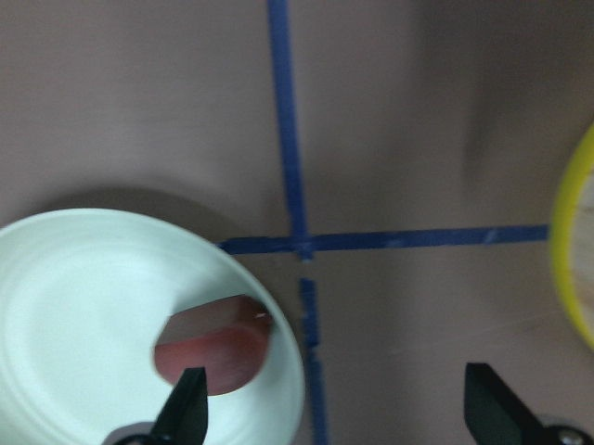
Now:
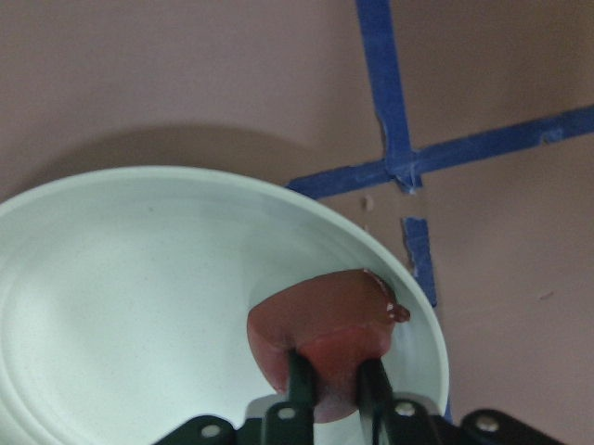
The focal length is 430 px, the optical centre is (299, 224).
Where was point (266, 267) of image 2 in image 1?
[200, 291]
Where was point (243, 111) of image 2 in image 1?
[206, 191]
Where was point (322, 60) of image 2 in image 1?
[259, 172]
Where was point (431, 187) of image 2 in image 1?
[318, 261]
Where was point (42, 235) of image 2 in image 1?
[62, 240]
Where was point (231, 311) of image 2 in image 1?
[170, 318]
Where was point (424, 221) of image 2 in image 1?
[312, 282]
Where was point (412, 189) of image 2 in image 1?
[306, 260]
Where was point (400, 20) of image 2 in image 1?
[307, 160]
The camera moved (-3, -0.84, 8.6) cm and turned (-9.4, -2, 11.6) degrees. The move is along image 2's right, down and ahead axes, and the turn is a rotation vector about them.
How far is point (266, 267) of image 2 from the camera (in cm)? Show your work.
In image 1: (200, 291)
Lens distortion: small
Without the rotation = (200, 291) rotated by (9.4, 2, -11.6) degrees = (225, 237)
Disparity in x = 225 - 266 = -41 px
Pixels from centre = 225 - 299 = -74 px
Depth = (focal length × move right - pixels from centre × move ahead) / disparity = (430 × (-3) - (-74) × 8.6) / (-41) = (-1290 - (-636.4)) / (-41) = -653.6 / (-41) = 15.9 cm
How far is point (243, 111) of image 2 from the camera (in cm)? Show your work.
In image 1: (206, 191)
Lens distortion: small
Without the rotation = (206, 191) rotated by (9.4, 2, -11.6) degrees = (208, 138)
Disparity in x = 208 - 243 = -35 px
Pixels from centre = 208 - 299 = -91 px
Depth = (focal length × move right - pixels from centre × move ahead) / disparity = (430 × (-3) - (-91) × 8.6) / (-35) = (-1290 - (-782.6)) / (-35) = -507.4 / (-35) = 14.5 cm
